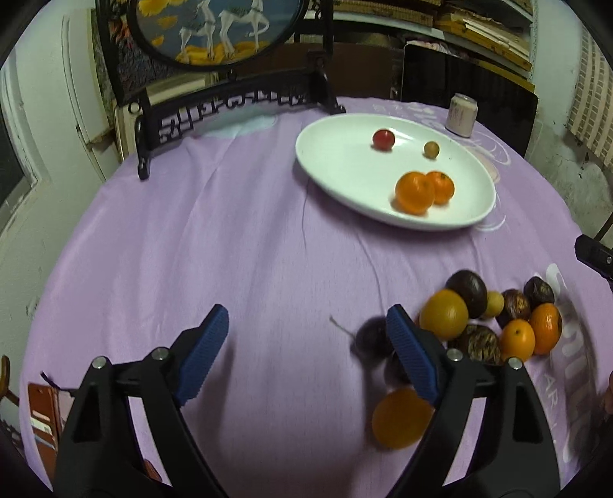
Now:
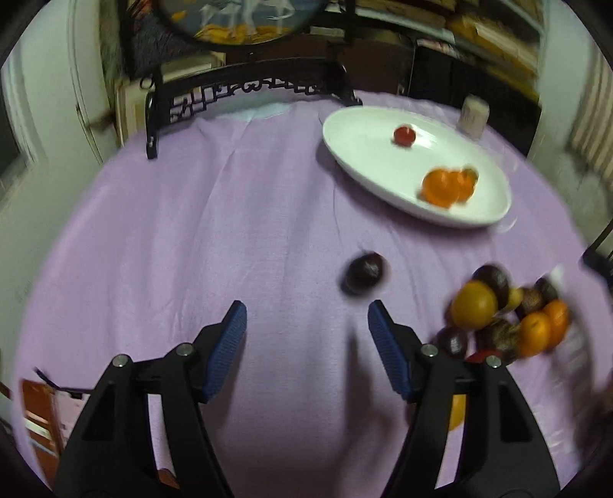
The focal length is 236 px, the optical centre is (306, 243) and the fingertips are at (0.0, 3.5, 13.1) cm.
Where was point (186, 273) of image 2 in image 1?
[168, 287]
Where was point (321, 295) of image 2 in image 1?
[284, 305]
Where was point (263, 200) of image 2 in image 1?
[238, 217]
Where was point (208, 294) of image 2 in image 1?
[184, 306]
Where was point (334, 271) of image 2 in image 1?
[298, 282]
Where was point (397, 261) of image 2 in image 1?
[364, 270]
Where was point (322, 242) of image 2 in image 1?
[287, 255]
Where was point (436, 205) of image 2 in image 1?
[410, 210]
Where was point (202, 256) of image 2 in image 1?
[181, 271]
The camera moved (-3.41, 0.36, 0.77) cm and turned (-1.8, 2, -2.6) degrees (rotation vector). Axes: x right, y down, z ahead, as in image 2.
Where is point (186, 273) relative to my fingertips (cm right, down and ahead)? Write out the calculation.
In image 1: (168, 287)
Lens distortion: too large to triangulate
Estimated depth ≈ 16.5 cm
Right of the camera ≈ -9.3 cm
Down from the camera ≈ 2.3 cm
Offset = (right, down, depth) - fingertips = (-9.3, 2.3, 16.5) - (0.0, 3.5, 13.1) = (-9.3, -1.2, 3.4) cm
Between the fingers? no
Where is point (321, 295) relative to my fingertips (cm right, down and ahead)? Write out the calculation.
In image 1: (284, 305)
Lens distortion: small
Corrected for the turn = (284, 305) rotated by (1.8, -2, 2.6) degrees = (273, 296)
Disparity in x = 273 - 321 = -48 px
Pixels from centre = 273 - 306 = -33 px
Depth = (focal length · move right - pixels from centre · move ahead) / disparity = (236 · (-3.41) - (-33) · 0.77) / (-48) = (-804.76 - (-25.41)) / (-48) = -779.35 / (-48) = 16.2 cm
Right of the camera = (x - centre x) · depth / focal length = (321 - 306) · 16.2 / 236 = 1.0 cm
Down from the camera = (y - centre y) · depth / focal length = (295 - 243) · 16.2 / 236 = 3.6 cm
Offset = (right, down, depth) - fingertips = (1.0, 3.6, 16.2) - (0.0, 3.5, 13.1) = (1.0, 0.1, 3.1) cm
Between the fingers? no
